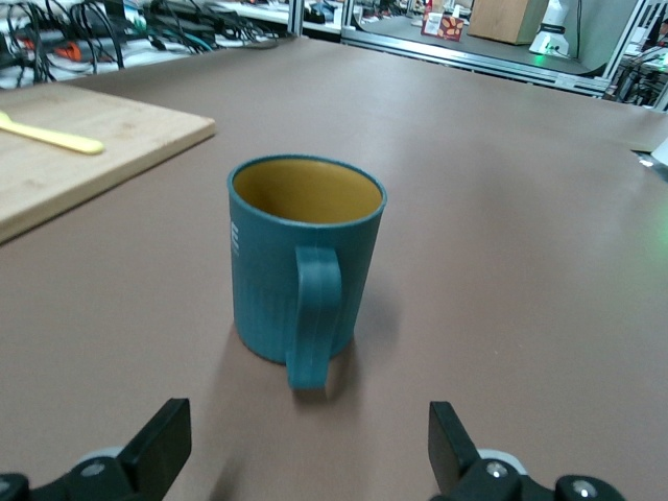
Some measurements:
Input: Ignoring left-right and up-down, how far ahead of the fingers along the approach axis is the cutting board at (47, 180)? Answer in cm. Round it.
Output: roughly 17 centimeters
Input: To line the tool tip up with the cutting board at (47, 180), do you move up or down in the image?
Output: up
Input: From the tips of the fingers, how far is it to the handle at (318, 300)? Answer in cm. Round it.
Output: roughly 4 centimeters
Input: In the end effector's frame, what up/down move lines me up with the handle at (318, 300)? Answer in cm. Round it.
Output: up 4 centimeters
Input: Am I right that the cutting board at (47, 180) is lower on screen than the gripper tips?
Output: no
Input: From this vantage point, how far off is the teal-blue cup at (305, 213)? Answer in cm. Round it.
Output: roughly 25 centimeters
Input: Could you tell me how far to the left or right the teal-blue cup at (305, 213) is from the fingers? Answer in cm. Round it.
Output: left 1 centimeter
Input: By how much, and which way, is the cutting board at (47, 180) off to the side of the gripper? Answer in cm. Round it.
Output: left 23 centimeters
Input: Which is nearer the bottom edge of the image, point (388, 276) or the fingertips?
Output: the fingertips
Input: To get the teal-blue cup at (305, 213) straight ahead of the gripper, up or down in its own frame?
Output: up
